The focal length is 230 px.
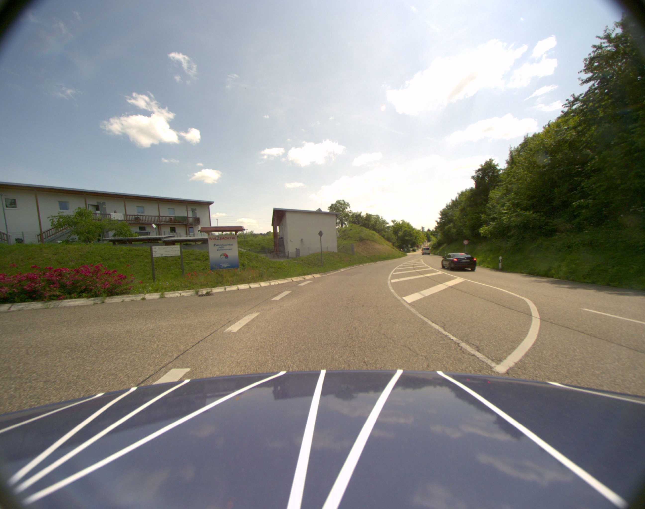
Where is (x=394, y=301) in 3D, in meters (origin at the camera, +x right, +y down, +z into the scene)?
(2.56, 1.59, 8.20)

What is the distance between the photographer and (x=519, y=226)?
663 inches

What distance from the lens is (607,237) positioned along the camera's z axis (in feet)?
38.5

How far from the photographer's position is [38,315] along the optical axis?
6.40 meters

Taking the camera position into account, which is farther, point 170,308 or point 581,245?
point 581,245

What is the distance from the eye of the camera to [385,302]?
7.98 meters

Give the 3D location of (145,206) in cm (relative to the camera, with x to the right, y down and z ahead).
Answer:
(-2573, -734, 3268)

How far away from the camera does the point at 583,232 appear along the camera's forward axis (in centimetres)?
1384

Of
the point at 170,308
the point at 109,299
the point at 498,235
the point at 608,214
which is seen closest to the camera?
the point at 170,308

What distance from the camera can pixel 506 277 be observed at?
599 inches

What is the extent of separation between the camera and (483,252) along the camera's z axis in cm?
2726

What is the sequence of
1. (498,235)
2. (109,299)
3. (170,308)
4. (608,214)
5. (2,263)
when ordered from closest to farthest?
(170,308) < (109,299) < (2,263) < (608,214) < (498,235)

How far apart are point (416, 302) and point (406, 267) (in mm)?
18600

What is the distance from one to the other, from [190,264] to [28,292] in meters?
5.80

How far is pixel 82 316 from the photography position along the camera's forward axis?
621cm

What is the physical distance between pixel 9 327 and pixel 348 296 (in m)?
9.11

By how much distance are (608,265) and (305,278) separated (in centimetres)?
1468

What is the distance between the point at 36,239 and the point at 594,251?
48701 millimetres

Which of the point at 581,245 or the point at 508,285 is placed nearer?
the point at 508,285

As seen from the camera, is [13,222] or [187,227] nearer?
[13,222]

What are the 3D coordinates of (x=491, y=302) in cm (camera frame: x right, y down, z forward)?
(585, 158, 789)

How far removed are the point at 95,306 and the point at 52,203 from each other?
32.2 metres

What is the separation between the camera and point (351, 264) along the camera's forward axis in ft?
86.6
